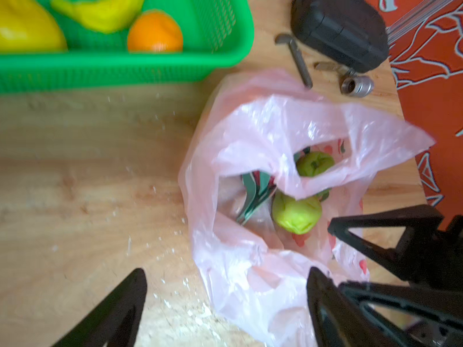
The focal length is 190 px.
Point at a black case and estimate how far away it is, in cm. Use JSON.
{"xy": [341, 27], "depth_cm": 40.6}
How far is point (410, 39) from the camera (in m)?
0.617
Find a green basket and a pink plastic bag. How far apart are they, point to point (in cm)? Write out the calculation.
Green basket: pixel (97, 62), depth ≈ 18.0 cm
Pink plastic bag: pixel (265, 118), depth ≈ 17.9 cm
Gap across the image ≈ 16.3 cm
Depth gap = 18.0 - 17.9 = 0.1 cm
Distance = √(gap across the image² + depth gap²) = √(16.3² + 0.1²) = 16.3 cm
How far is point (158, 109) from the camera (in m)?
0.292
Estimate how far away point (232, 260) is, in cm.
17.4
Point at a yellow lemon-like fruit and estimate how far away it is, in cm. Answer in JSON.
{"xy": [3, 25], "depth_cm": 17.6}
